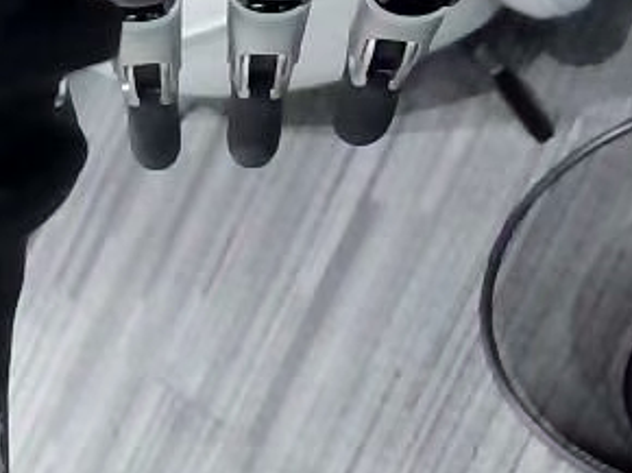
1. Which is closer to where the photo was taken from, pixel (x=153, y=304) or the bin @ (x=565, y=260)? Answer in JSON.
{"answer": "bin @ (x=565, y=260)"}
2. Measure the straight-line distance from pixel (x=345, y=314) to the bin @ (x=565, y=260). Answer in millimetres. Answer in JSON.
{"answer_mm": 236}
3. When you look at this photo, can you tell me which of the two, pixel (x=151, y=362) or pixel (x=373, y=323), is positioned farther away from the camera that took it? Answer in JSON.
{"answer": "pixel (x=151, y=362)"}
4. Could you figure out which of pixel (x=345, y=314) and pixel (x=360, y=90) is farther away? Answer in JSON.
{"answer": "pixel (x=345, y=314)"}
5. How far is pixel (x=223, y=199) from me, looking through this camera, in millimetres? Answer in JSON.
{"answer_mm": 1027}
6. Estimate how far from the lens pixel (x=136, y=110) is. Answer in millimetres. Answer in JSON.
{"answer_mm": 149}
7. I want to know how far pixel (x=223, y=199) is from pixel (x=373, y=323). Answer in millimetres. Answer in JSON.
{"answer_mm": 351}
